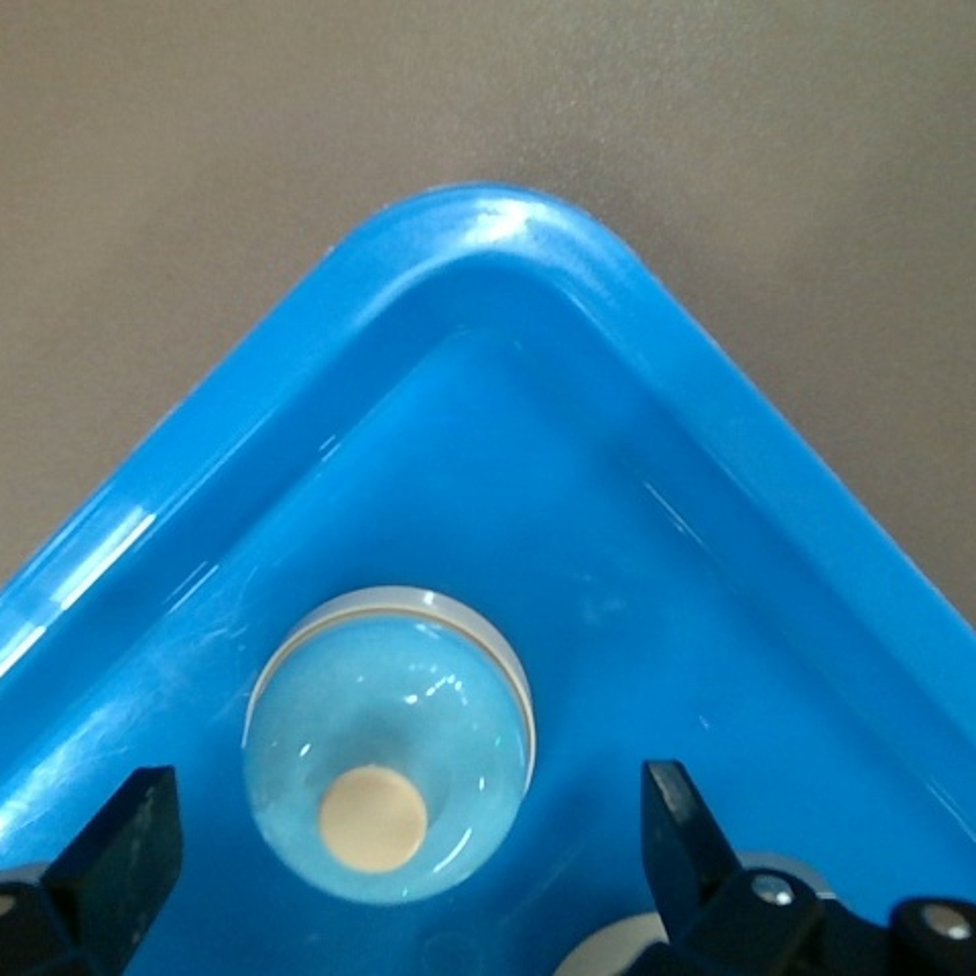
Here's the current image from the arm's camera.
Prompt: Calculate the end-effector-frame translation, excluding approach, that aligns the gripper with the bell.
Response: left 0.3 cm, up 1.3 cm

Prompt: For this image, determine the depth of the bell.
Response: 14.9 cm

